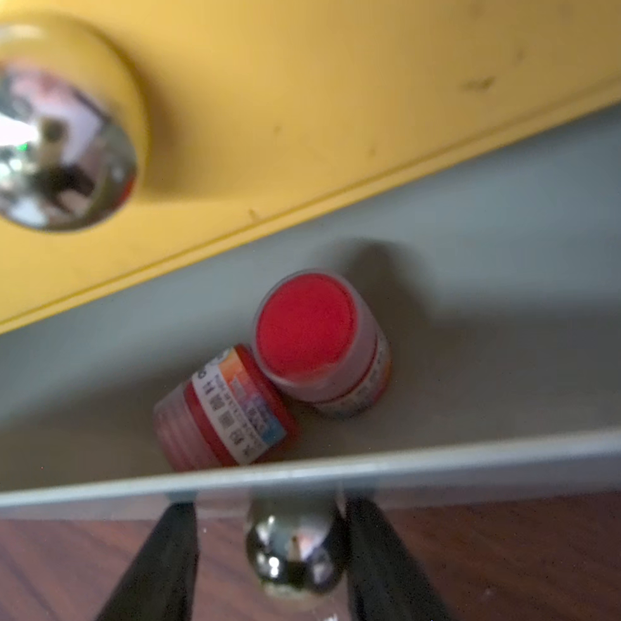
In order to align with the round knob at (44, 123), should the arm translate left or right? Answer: Left.
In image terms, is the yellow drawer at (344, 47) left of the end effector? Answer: No.
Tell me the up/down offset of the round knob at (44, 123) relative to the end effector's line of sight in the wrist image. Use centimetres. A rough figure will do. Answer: 8 centimeters up.
